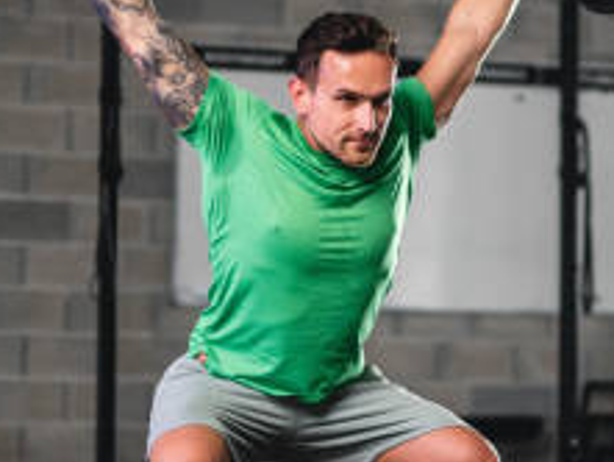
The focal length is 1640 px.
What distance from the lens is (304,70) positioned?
262 cm

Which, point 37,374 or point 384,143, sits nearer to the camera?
point 384,143

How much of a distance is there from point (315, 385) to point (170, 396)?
23 centimetres

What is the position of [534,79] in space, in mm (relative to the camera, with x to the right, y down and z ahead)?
(975, -648, 7002)

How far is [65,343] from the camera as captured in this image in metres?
6.40

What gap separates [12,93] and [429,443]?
4090 millimetres

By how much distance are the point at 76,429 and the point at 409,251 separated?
1554mm

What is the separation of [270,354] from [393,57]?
20.1 inches

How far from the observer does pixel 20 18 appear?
6.43m

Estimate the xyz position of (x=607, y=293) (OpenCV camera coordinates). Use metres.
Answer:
(1.30, 0.27, 7.07)

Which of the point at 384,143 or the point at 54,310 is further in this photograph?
the point at 54,310

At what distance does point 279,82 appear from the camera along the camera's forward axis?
661 centimetres

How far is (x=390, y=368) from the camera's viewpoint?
6.72 m

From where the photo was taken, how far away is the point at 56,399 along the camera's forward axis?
20.9 feet

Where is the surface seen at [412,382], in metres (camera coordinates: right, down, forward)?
(0.43, 0.62, 6.73)

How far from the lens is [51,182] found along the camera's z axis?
6428 millimetres

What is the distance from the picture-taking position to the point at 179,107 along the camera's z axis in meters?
2.63

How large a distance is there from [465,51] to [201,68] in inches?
19.2

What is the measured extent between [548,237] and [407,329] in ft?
2.46

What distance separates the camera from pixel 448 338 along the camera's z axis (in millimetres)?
6833
